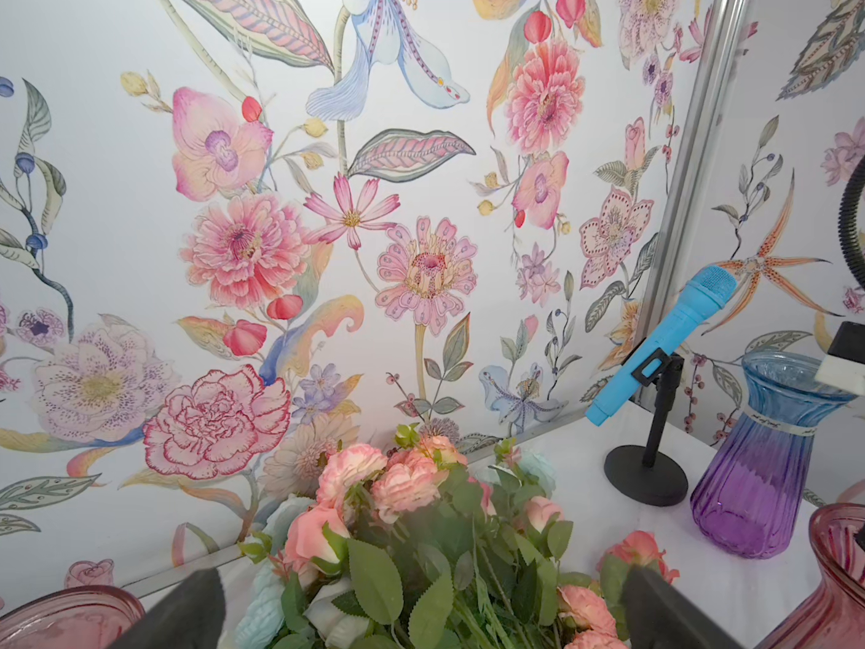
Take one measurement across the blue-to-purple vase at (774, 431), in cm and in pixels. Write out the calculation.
Physical span: about 23.4 cm
Edge pixels: (723, 548), (807, 356)
Apparent span = sqrt((807 - 723)^2 + (548 - 356)^2) = 210 px
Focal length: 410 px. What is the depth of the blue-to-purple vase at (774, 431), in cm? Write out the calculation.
Distance from the camera = focal length * physical span / apparent span = 410 * 23.4 / 210 = 45.7 cm
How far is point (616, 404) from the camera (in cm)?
54.5
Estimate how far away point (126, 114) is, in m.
0.34
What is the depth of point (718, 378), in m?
0.72
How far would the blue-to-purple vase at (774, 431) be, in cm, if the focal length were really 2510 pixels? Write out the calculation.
Distance from the camera = focal length * physical span / apparent span = 2510 * 23.4 / 210 = 279.7 cm
